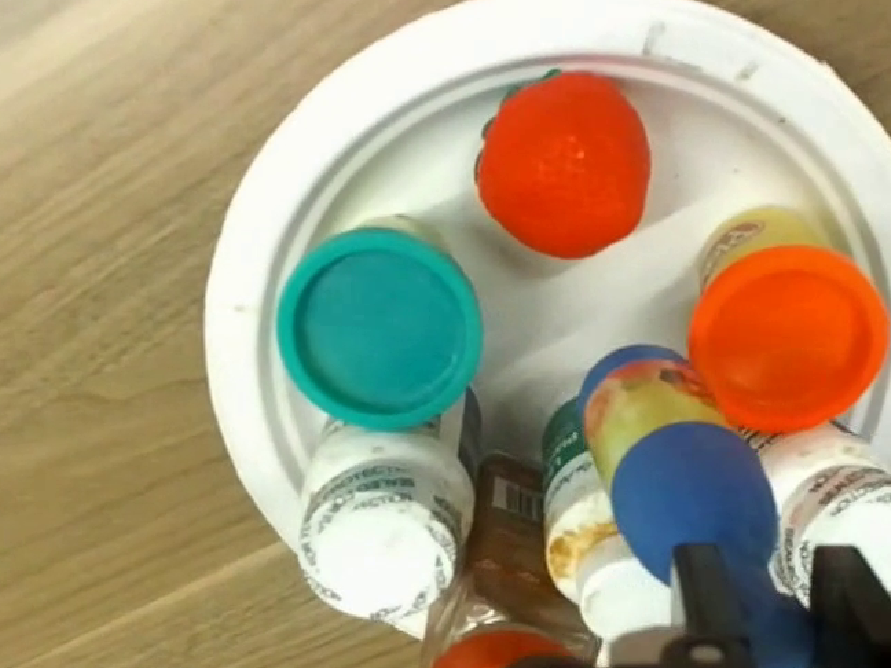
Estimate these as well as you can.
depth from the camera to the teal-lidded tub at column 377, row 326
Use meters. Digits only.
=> 0.253
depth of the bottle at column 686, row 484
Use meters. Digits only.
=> 0.193
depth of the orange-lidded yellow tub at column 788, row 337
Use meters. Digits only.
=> 0.262
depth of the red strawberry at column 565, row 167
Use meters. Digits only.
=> 0.247
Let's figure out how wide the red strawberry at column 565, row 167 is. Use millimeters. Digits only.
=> 45
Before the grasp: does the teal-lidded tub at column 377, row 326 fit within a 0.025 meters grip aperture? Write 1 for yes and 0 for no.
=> 0
